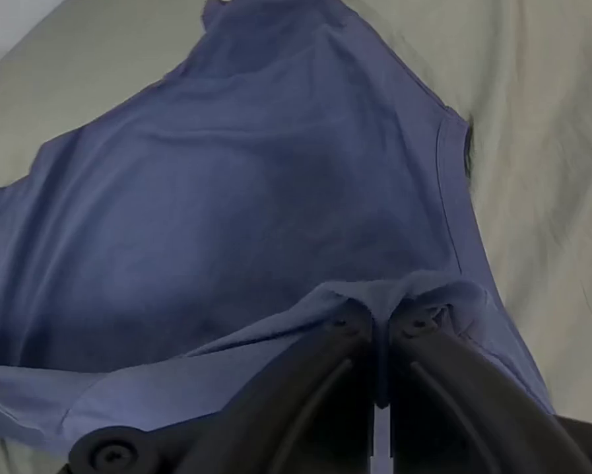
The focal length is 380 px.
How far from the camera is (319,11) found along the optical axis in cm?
30.6

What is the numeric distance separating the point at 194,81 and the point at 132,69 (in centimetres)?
13.6

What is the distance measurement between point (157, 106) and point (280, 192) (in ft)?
0.646

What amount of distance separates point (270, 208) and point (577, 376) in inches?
8.87

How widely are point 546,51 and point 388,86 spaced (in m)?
0.131

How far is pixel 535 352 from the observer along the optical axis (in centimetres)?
17.6

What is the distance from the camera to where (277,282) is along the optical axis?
0.826 ft

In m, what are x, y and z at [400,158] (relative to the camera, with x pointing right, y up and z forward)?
(0.067, 0.050, 0.233)

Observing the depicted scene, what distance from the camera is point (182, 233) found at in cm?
30.0

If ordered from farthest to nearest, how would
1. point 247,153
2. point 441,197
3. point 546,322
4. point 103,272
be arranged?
point 103,272 → point 247,153 → point 441,197 → point 546,322

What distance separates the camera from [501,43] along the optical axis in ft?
0.759

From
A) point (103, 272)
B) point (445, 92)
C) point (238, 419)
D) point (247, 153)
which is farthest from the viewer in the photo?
point (103, 272)

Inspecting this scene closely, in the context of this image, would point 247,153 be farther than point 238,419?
Yes

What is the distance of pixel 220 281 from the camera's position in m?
0.271

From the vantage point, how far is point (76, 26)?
2.003ft

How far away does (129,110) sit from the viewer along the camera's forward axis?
0.390 metres

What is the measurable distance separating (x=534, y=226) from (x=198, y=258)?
0.233m

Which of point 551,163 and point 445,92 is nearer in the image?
point 551,163

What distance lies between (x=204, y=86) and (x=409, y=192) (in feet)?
0.774

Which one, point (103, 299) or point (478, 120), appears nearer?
point (478, 120)

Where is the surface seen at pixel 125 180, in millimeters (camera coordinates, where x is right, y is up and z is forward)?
(-171, 47, 353)

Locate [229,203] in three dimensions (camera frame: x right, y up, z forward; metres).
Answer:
(-0.051, 0.025, 0.289)

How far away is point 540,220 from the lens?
7.55 inches
